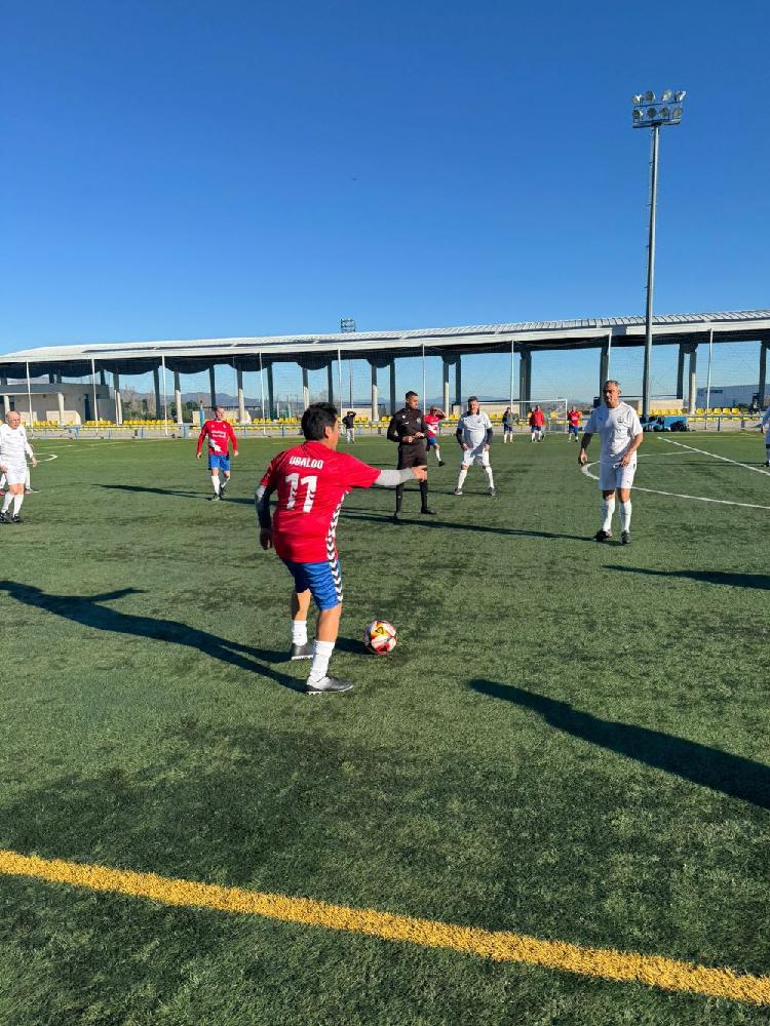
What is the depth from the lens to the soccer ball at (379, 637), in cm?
499.2
